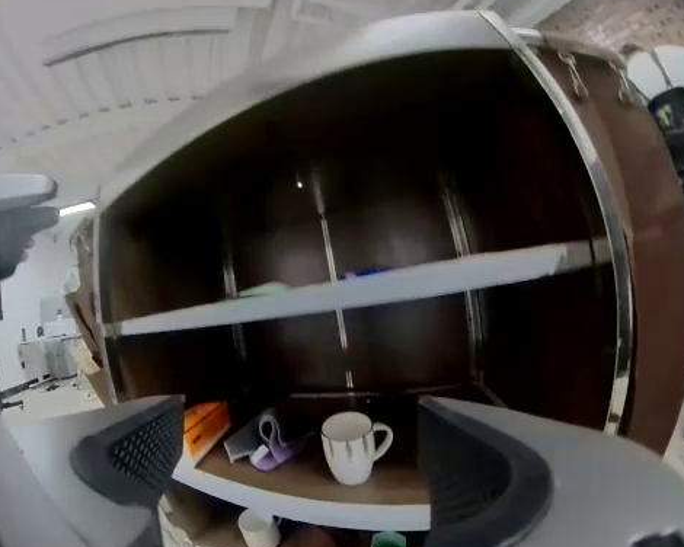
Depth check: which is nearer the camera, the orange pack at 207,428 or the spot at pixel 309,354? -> orange pack at 207,428
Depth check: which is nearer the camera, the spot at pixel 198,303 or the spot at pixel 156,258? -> spot at pixel 156,258
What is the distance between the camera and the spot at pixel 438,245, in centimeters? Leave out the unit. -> 57.6
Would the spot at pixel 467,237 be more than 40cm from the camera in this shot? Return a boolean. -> True
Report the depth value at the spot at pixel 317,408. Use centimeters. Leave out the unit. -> 53.0
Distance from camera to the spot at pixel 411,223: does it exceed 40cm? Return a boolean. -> True
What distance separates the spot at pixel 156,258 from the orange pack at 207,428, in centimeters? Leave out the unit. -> 41.5
